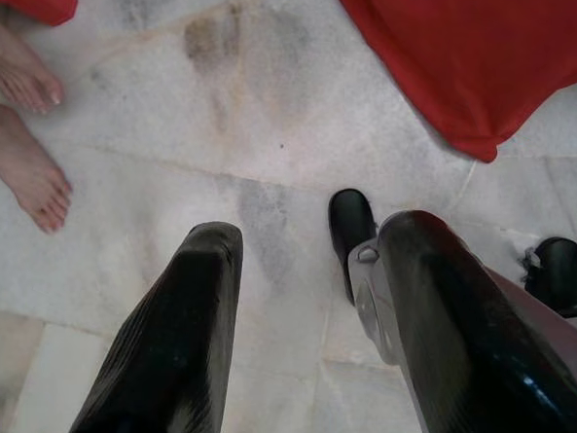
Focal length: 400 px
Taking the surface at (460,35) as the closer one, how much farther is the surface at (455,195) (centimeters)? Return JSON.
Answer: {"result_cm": 13.6}
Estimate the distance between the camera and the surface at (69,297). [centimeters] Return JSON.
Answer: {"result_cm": 67.5}
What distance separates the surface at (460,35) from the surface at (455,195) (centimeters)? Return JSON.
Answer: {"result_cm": 23.9}
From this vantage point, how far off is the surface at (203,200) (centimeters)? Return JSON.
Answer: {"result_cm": 64.7}
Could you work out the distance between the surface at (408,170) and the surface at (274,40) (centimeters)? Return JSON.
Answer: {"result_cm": 29.7}
